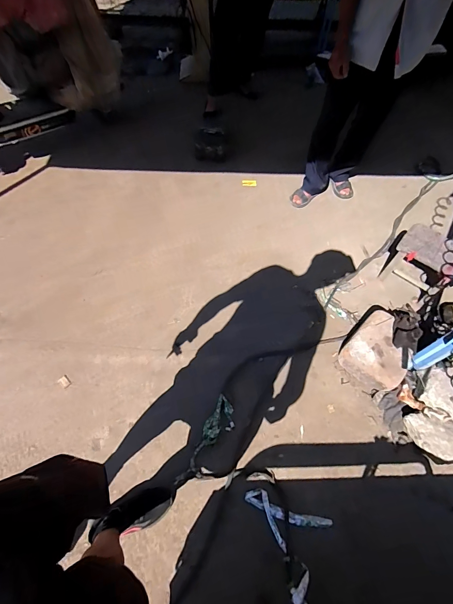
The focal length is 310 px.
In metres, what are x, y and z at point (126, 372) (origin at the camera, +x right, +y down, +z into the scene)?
(-0.413, 0.289, 1.286)

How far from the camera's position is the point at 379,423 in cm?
118.8

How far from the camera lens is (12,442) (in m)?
1.147

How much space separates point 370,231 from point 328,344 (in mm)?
688

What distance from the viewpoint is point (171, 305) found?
1.429 metres

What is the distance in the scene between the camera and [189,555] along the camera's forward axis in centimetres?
102.5

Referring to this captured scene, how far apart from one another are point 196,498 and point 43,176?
71.22 inches

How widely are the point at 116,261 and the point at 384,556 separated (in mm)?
1529

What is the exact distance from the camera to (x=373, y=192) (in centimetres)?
173.0

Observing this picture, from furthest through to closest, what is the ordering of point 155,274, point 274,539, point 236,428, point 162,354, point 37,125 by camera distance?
point 37,125, point 155,274, point 162,354, point 236,428, point 274,539

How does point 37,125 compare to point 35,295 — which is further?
point 37,125

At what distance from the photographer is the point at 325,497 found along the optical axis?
1.084 metres

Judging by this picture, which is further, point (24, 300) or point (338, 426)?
point (24, 300)

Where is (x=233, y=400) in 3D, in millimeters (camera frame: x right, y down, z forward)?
(28, 389, 1243)

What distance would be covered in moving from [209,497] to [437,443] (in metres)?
0.809

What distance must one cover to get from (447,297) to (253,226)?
3.245 feet

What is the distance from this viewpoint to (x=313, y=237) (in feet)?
5.349

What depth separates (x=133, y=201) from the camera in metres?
1.741

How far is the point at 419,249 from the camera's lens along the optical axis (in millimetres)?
1273

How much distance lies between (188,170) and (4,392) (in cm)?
153.9

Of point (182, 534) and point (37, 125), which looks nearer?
point (182, 534)

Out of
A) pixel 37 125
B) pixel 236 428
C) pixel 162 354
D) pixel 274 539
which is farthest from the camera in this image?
pixel 37 125

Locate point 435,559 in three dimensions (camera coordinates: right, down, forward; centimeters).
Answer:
(63.1, 77.2, 95.0)
